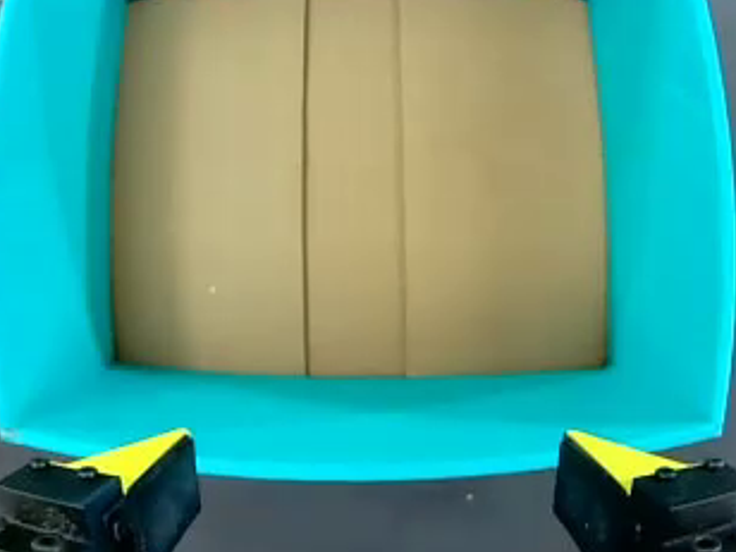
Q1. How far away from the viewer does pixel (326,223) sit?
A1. 0.332 meters

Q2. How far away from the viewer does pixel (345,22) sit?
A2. 0.321 meters

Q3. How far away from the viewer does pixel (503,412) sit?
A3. 0.263 meters

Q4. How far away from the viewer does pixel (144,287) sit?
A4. 0.336 meters

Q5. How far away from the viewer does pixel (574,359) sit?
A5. 0.335 meters

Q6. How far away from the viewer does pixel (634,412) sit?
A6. 0.240 meters

